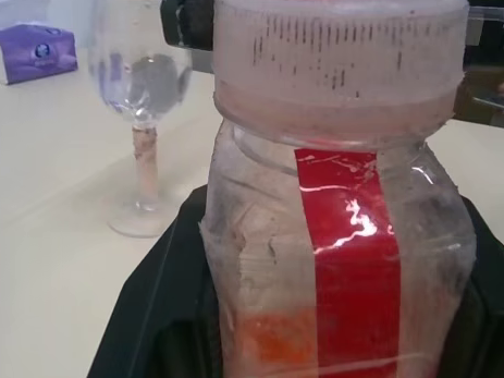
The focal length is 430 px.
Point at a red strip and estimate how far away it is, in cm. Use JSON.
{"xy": [351, 230], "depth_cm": 5.8}
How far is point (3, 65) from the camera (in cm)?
58.3
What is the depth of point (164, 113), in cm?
31.1
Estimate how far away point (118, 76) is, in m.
0.275
